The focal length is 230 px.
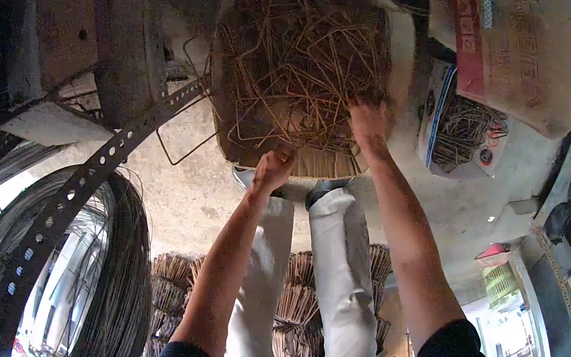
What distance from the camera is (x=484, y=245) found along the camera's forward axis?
963 mm

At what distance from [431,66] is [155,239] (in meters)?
1.383

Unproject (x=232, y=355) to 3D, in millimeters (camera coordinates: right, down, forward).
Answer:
(-105, 339, 340)

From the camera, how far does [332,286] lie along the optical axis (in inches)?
17.59

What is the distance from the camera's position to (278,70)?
486mm

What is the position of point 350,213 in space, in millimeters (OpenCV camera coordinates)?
(168, 90, 579)

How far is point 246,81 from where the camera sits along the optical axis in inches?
18.49

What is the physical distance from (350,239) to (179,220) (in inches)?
29.64

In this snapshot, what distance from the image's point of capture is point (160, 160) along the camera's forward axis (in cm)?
74.6

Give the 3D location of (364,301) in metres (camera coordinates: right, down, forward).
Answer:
(0.151, 0.233, 0.376)

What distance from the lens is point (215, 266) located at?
0.279 metres

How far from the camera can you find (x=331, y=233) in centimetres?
55.2

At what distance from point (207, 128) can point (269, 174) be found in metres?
0.348

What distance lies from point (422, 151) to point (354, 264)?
0.397 meters

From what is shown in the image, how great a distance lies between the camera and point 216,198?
843mm

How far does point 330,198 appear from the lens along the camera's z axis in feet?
2.171

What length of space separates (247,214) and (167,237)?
0.870 m
